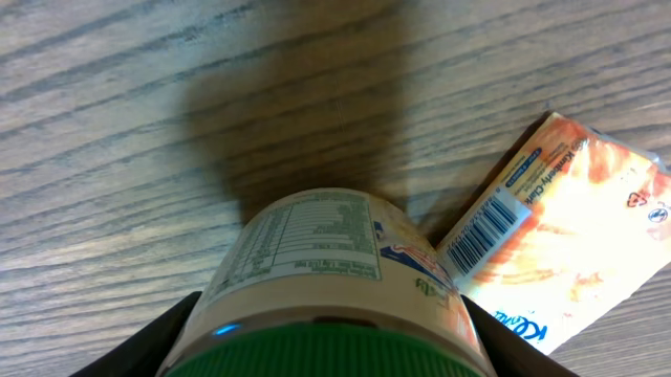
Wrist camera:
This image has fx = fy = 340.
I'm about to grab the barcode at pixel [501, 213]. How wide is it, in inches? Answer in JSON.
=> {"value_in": 0.5}
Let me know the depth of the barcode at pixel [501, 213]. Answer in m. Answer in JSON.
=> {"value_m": 0.108}
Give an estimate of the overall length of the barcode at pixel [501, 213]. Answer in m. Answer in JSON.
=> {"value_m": 0.029}
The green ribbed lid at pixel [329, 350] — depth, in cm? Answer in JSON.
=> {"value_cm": 5.3}
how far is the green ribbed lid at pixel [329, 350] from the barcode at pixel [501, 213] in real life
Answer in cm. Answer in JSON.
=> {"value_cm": 7.9}
